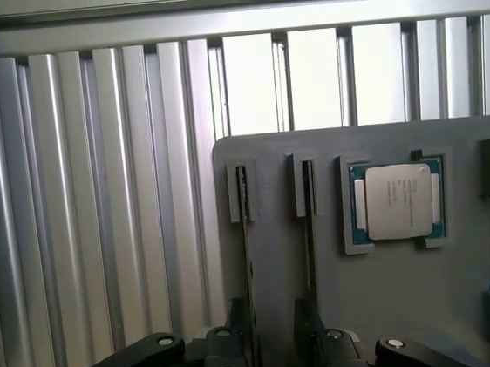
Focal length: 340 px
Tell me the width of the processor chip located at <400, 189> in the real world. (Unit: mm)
around 37 millimeters
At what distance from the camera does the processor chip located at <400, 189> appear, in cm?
around 19.4 centimeters
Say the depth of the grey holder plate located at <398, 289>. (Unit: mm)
around 213 millimeters
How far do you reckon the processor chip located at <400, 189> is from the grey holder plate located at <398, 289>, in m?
around 0.064 meters
